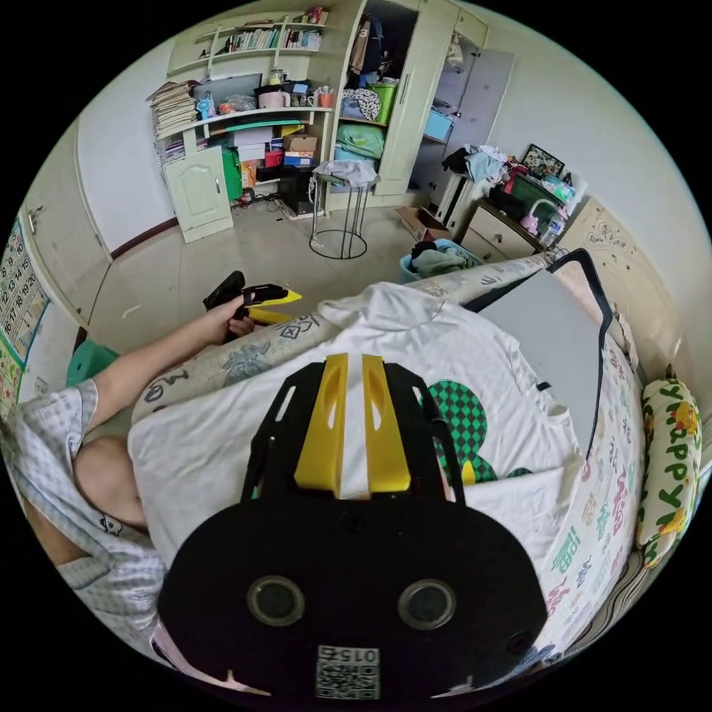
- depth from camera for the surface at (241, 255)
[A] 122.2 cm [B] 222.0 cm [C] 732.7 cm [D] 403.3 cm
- [A]
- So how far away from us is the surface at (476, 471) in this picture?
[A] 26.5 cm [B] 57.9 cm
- [A]
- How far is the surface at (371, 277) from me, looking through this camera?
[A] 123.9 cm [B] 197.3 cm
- [A]
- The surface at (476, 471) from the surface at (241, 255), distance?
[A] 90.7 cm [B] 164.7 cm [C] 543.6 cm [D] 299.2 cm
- [B]
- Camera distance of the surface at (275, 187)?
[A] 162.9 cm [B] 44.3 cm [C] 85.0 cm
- [A]
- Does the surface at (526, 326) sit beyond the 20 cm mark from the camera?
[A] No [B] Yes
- [B]
